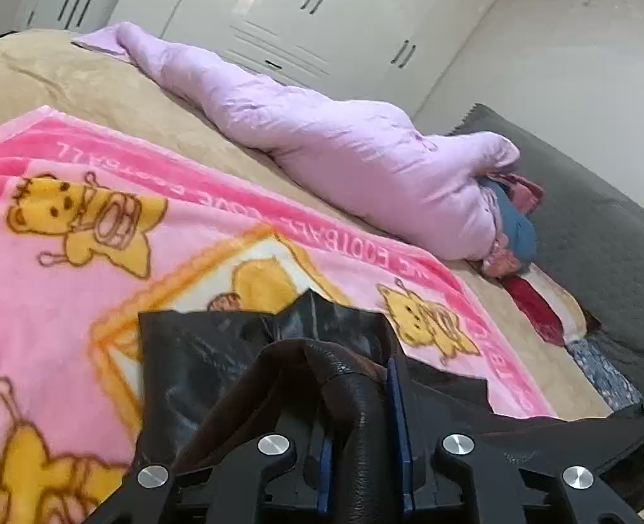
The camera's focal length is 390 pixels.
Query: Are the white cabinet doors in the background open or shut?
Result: The visible cabinet doors appear to be shut.
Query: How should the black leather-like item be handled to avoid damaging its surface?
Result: It should be gripped gently and lifted without scraping it or creasing it sharply.
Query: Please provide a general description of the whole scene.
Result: The scene shows a bed with a tan sheet, on which a pink blanket with yellow cartoon animals and a long bundled lilac duvet are lying. A black gripper is in the foreground beside a dark leather-like item. White cabinets and a pale wall are visible in the background, and a grey padded surface is at the right.
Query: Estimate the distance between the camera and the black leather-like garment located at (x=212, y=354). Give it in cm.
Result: approx. 32.5cm
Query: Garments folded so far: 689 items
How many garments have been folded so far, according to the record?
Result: 689 items
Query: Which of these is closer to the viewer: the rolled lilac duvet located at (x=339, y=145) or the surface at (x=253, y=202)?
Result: the surface at (x=253, y=202)
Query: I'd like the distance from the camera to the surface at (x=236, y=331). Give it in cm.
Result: approx. 39.9cm
